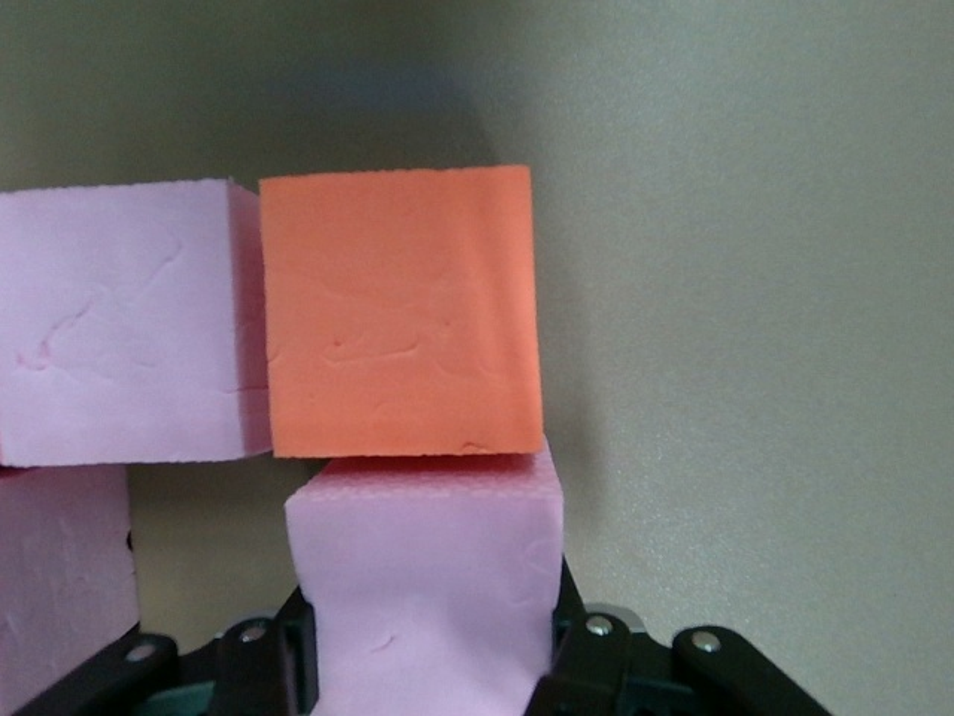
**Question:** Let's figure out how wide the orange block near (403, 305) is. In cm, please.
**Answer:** 5.7 cm

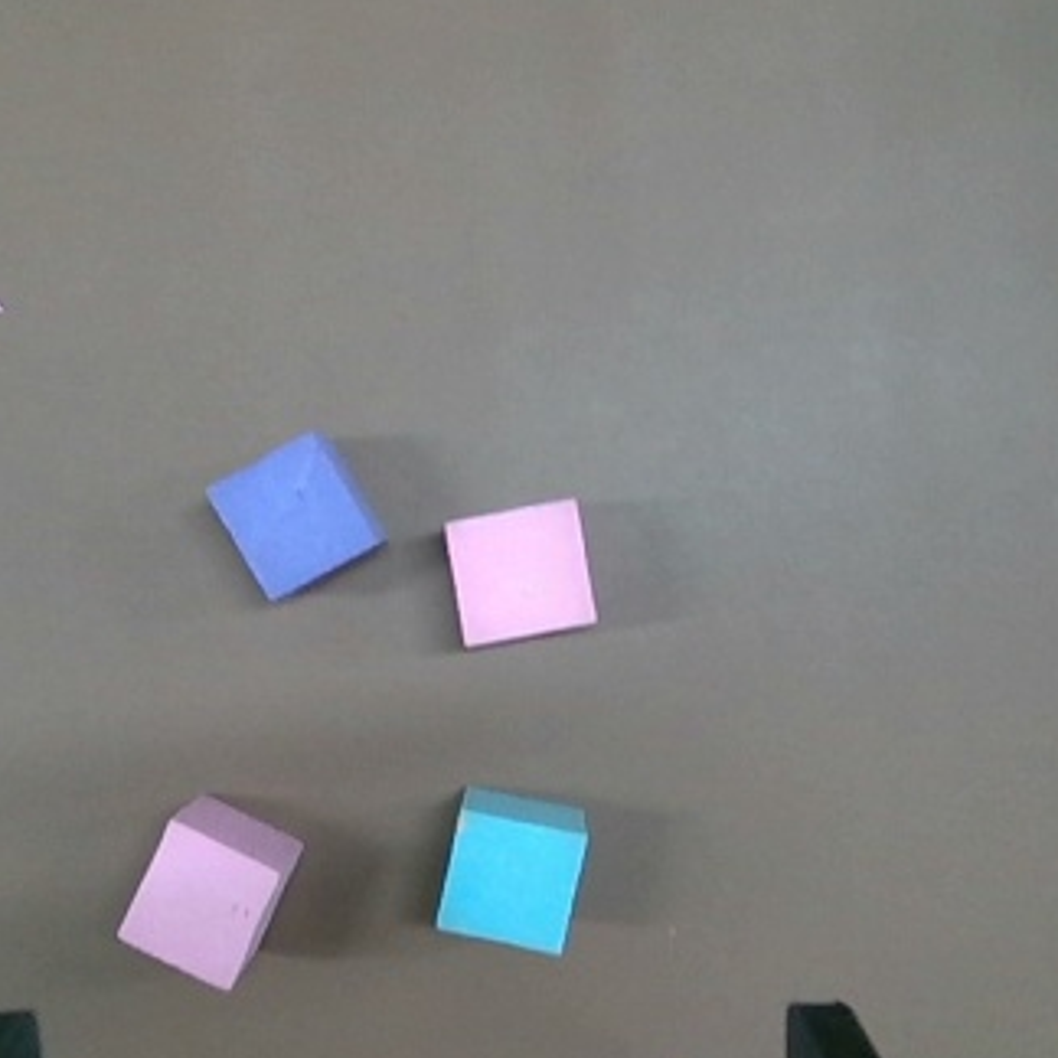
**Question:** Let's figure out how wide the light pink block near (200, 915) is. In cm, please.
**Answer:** 6.1 cm

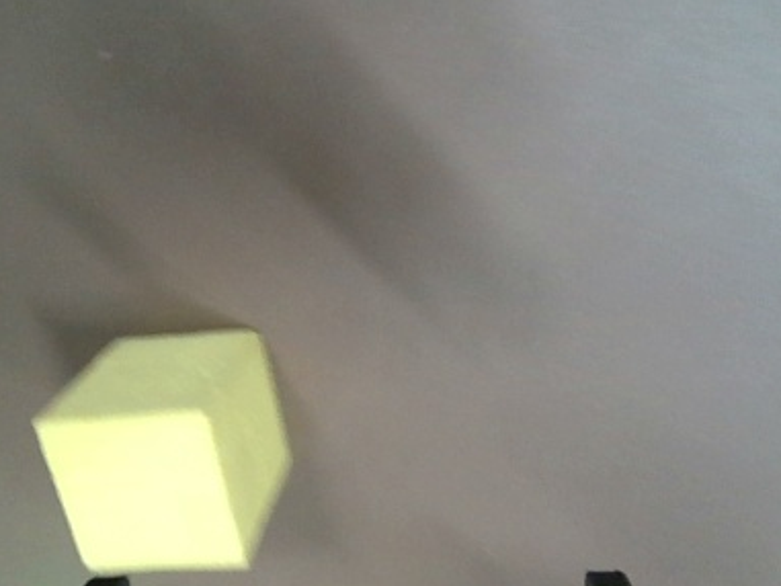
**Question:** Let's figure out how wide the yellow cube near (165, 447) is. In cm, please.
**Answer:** 8.6 cm

